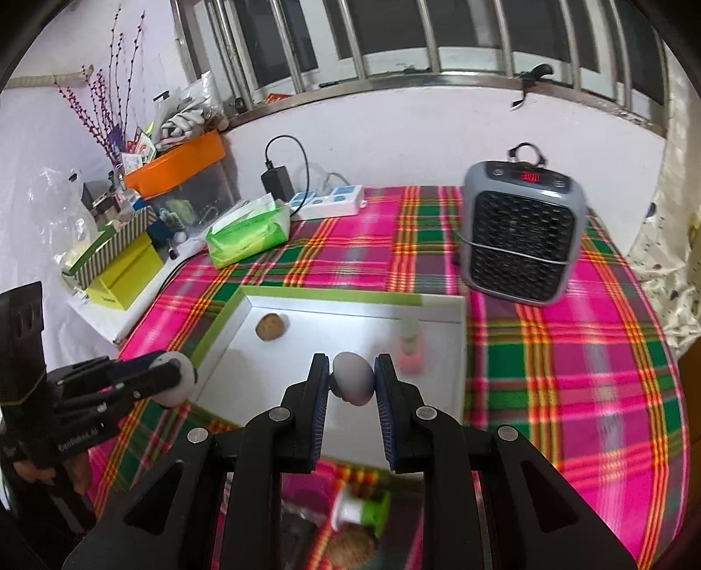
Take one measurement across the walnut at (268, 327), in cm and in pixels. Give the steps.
True size ≈ 3.0 cm
Endpoints: (256, 334), (282, 320)
Apparent size = √((282 - 256)² + (334 - 320)²) = 30 px
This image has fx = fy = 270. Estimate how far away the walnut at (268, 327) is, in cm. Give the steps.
Distance = focal length × true size / apparent size = 270 × 3.0 / 30 = 27.0 cm
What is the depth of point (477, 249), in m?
0.221
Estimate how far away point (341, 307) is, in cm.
26.7
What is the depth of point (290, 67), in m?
0.425
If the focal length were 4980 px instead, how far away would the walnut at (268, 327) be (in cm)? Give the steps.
Distance = focal length × true size / apparent size = 4980 × 3.0 / 30 = 498.0 cm
